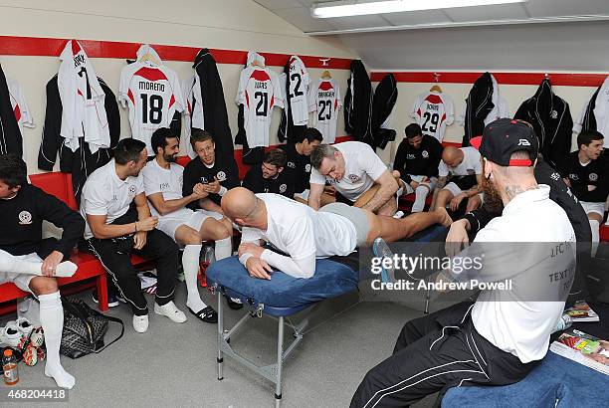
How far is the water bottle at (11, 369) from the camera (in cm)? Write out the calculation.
Edge pixels: (8, 348), (11, 385)
Actual size ≈ 18.6 cm
Size in the image = √((11 − 8)² + (385 − 348)²) = 37 px
Focal length ≈ 470 px
Depth = focal length × actual size / size in the image = 470 × 18.6 / 37 = 236.3 cm
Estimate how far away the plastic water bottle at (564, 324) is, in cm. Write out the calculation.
Edge pixels: (565, 313), (555, 332)
Actual size ≈ 8.8 cm
Size in the image = √((565 − 555)² + (332 − 313)²) = 21 px
Depth = focal length × actual size / size in the image = 470 × 8.8 / 21 = 197.0 cm
